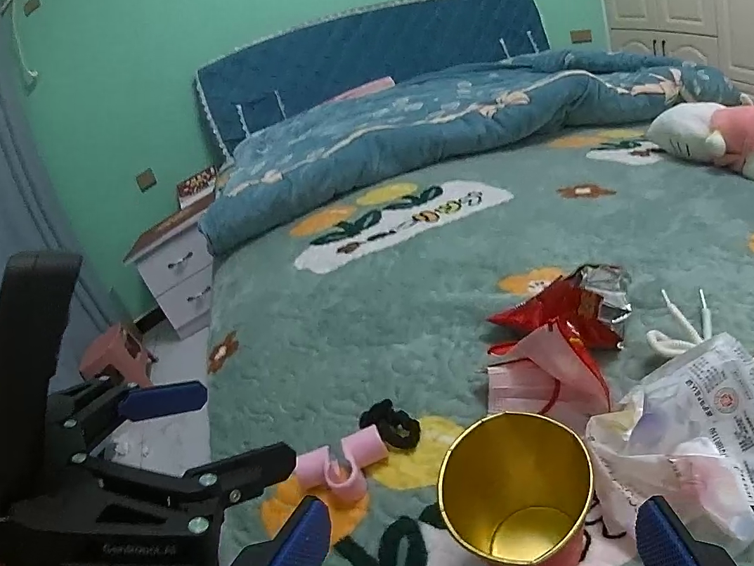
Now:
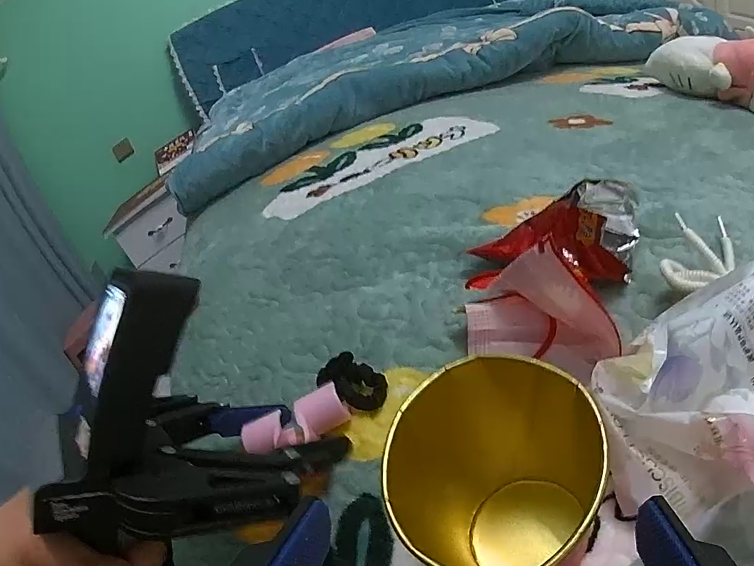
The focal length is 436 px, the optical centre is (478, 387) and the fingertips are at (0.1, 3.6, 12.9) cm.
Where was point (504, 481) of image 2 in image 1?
[518, 507]
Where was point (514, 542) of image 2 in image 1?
[523, 551]
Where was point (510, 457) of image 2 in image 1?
[523, 489]
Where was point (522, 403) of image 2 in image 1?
[533, 449]
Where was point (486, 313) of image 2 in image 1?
[503, 375]
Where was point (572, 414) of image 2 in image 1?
[569, 457]
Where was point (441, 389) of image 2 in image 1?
[475, 439]
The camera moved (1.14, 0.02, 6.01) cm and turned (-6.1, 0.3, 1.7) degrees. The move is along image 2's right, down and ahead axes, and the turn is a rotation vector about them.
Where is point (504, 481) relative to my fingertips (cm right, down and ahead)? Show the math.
Match in image 1: (518, 507)
Lens distortion: too large to triangulate
Estimated depth ≈ 17.5 cm
Right of the camera = (x - centre x) × depth / focal length = (504 - 478) × 17.5 / 436 = 1.0 cm
Down from the camera = (y - centre y) × depth / focal length = (481 - 387) × 17.5 / 436 = 3.8 cm
From the fingertips = (right, down, depth) - fingertips = (1.0, 3.8, 17.5) - (0.1, 3.6, 12.9) = (0.9, 0.2, 4.6) cm
Would closing now pinch that exact spot? no
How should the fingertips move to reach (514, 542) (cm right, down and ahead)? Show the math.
Match in image 1: (523, 551)
Lens distortion: too large to triangulate
Estimated depth ≈ 16.6 cm
Right of the camera ≈ 1.4 cm
Down from the camera ≈ 6.2 cm
From the fingertips = (right, down, depth) - fingertips = (1.4, 6.2, 16.6) - (0.1, 3.6, 12.9) = (1.3, 2.6, 3.7) cm
Would closing now pinch that exact spot? no
